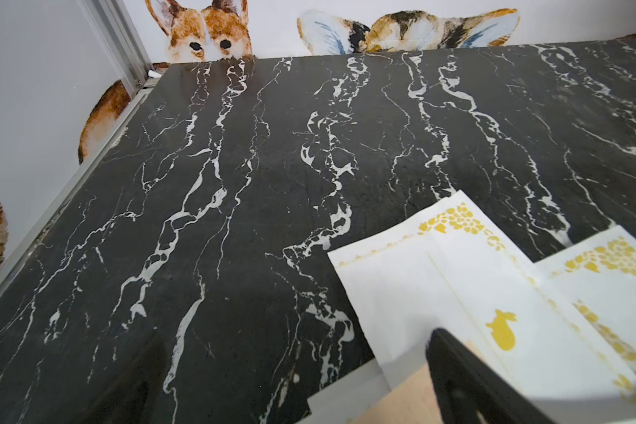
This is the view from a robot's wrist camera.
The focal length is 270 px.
(1) How distant is the stationery paper @ <440, 271> from the gripper fingertips?
(a) 4.2 in
(b) 0.5 in
(c) 1.1 in
(d) 2.1 in
Solution: (a) 4.2 in
